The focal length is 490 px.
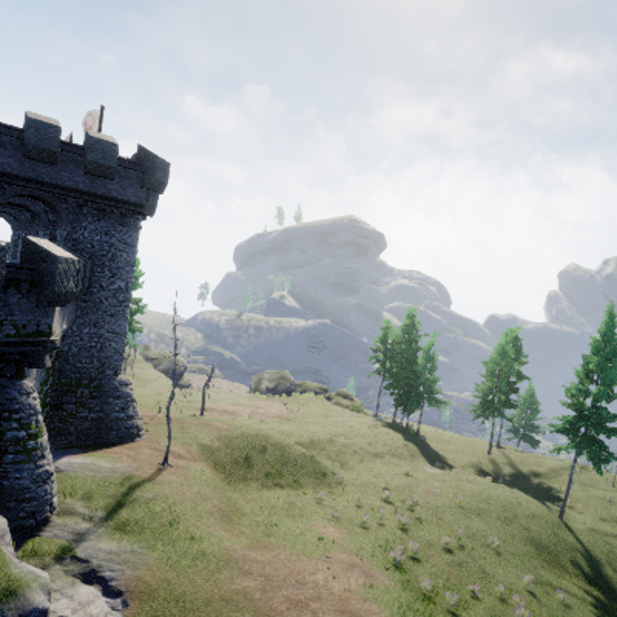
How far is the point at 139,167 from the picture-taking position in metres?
28.6

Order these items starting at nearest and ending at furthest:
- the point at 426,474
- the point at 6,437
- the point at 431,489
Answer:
1. the point at 6,437
2. the point at 431,489
3. the point at 426,474

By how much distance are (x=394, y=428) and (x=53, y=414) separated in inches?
1146

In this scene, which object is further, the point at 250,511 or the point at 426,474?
the point at 426,474

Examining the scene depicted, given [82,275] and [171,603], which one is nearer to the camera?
[171,603]

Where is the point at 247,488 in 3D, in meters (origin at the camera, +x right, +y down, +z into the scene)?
(-3.13, 10.03, 27.55)

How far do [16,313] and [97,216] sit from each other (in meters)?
11.0

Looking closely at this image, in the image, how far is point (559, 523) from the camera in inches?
1202

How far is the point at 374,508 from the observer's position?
26.5 metres

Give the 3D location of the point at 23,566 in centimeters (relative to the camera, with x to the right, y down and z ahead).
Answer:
(-794, 747, 1515)

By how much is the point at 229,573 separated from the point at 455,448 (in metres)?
38.0

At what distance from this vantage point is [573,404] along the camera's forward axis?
31.2m

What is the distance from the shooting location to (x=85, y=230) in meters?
28.0

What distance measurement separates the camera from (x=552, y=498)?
126 feet

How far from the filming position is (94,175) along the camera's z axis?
2733 centimetres

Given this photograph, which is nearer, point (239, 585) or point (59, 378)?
point (239, 585)

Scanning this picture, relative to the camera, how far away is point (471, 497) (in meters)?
31.7

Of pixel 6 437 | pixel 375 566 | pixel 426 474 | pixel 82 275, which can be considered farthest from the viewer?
pixel 426 474

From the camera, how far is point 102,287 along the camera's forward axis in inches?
1129

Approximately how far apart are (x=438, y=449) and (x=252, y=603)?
120 ft

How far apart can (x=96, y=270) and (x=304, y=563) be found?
18703 mm

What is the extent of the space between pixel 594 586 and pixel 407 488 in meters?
12.1

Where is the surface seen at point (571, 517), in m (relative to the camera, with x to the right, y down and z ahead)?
(19.13, 15.27, 32.54)
